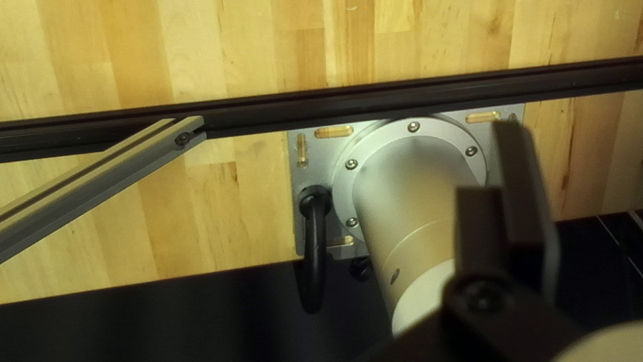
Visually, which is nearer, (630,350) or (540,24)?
(630,350)

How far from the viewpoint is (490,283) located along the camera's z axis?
102mm

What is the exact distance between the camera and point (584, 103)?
0.586 m

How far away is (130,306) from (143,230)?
33.3 centimetres

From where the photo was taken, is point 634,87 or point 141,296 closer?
point 634,87

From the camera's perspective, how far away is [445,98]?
55.5 cm

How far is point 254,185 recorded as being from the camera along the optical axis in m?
0.583

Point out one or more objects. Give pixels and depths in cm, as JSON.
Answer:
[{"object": "metal bar", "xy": [35, 231], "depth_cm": 44.4}]

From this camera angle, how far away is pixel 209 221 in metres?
0.596

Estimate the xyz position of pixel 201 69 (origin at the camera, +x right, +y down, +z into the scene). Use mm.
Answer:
(-80, -76, 525)

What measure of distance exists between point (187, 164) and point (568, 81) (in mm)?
295

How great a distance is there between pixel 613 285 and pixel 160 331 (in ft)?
1.739

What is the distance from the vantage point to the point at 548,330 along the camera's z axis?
0.303 feet

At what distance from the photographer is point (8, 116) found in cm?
52.4

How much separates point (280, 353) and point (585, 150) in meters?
0.399

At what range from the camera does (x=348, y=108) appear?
550mm

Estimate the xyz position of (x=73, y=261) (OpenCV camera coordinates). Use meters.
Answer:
(-0.185, 0.061, 0.597)

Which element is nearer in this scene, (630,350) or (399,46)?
(630,350)
